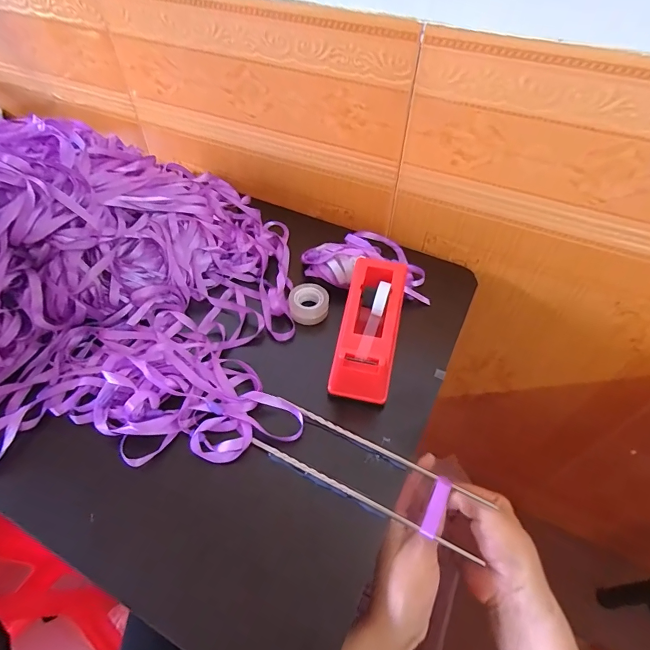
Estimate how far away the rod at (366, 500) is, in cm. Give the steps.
Edge pixels: (252, 441), (485, 566)
True size ~ 23.5 cm
Apparent size = sqrt((485 - 252)**2 + (566 - 441)**2) = 264 px
Focal length ~ 400 px
Distance = focal length * true size / apparent size = 400 * 23.5 / 264 = 35.6 cm
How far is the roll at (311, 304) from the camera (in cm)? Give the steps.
Edge pixels: (308, 283), (308, 326)
True size ~ 5.2 cm
Apparent size = 326 - 283 = 43 px
Distance = focal length * true size / apparent size = 400 * 5.2 / 43 = 48.4 cm
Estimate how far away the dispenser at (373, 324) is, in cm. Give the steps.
Edge pixels: (385, 260), (356, 400)
True size ~ 15.4 cm
Apparent size = sqrt((385 - 356)**2 + (400 - 260)**2) = 143 px
Distance = focal length * true size / apparent size = 400 * 15.4 / 143 = 43.1 cm
